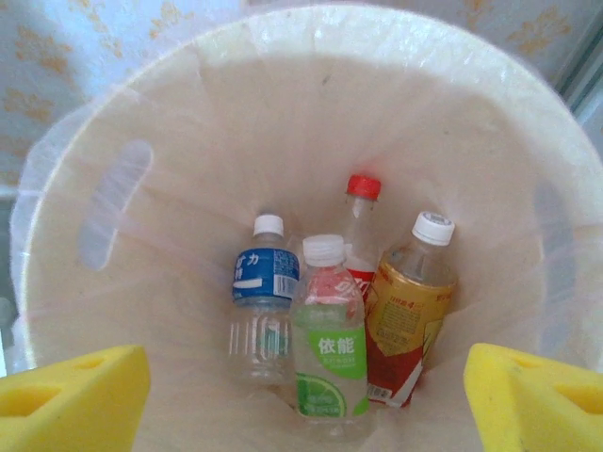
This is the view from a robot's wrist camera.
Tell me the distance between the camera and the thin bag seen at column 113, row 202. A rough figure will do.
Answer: 22 cm
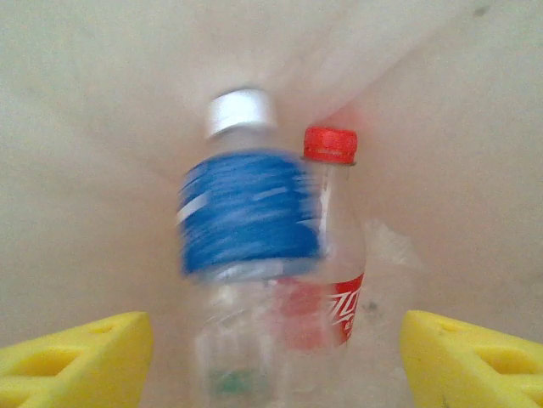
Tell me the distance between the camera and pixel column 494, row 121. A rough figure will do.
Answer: 13 cm
